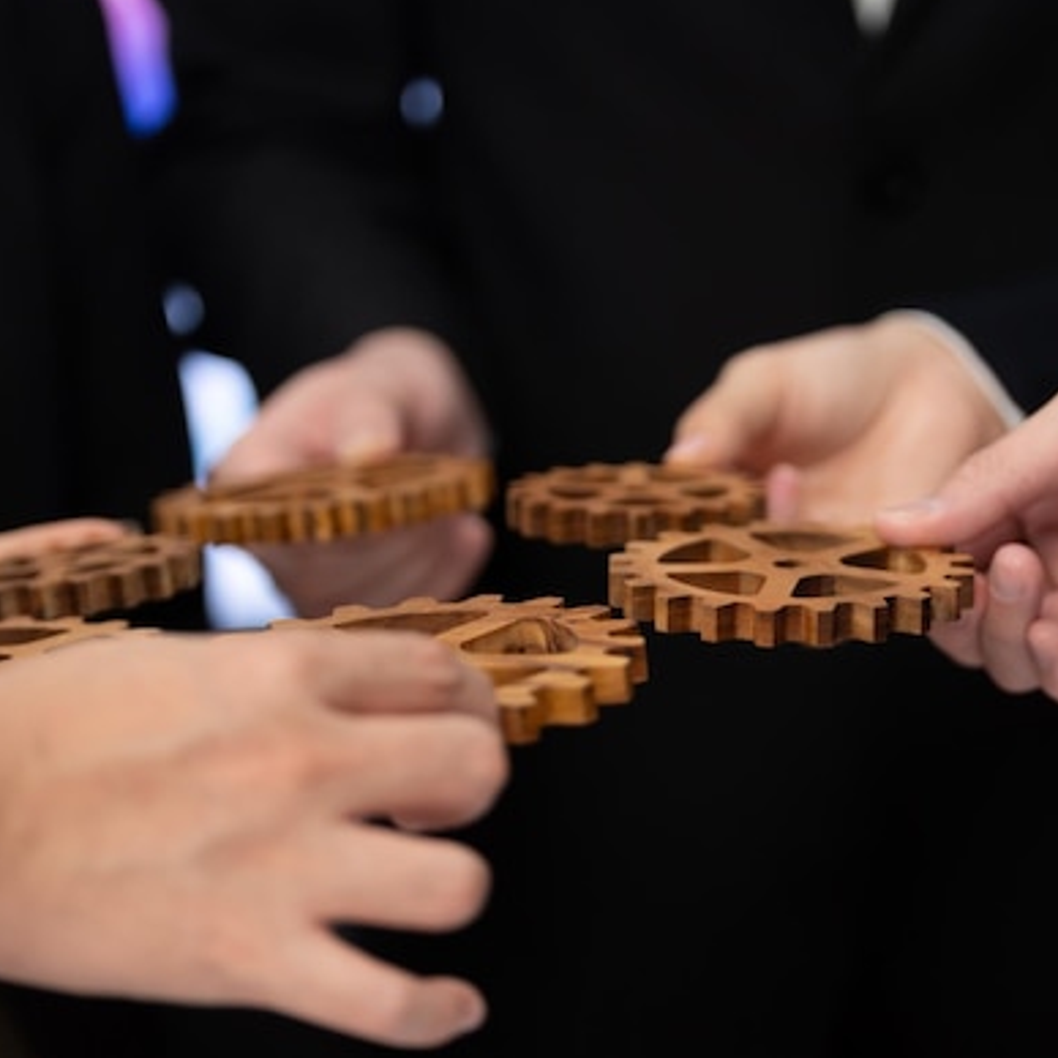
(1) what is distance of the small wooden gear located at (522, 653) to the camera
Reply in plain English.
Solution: About 64 centimetres from the camera.
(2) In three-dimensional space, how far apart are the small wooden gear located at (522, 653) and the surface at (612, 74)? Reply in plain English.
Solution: I'd say 30 centimetres.
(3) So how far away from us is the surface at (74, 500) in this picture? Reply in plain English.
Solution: That's 82 centimetres.
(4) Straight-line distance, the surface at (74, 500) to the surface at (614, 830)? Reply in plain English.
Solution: About 21 centimetres apart.
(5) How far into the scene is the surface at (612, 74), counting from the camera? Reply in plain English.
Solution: I'd say 88 centimetres.
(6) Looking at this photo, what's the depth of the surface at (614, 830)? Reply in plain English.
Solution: About 90 centimetres from the camera.
